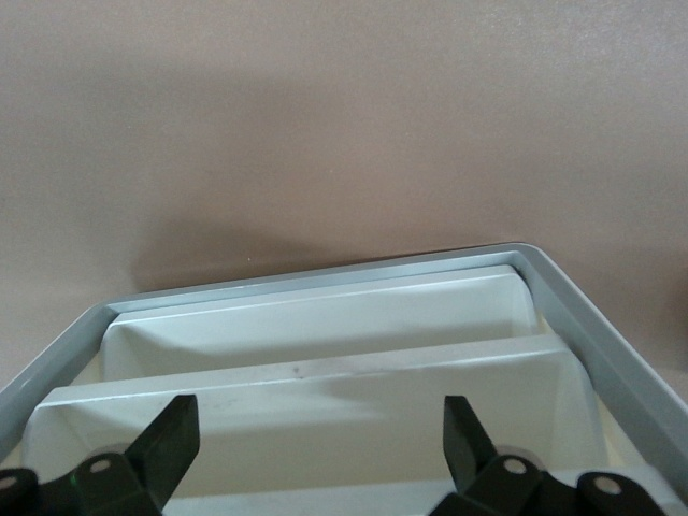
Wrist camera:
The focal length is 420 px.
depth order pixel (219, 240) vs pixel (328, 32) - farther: Pixel (219, 240)
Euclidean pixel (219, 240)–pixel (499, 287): 0.17 meters
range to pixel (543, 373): 0.18 meters
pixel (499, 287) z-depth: 0.24 meters
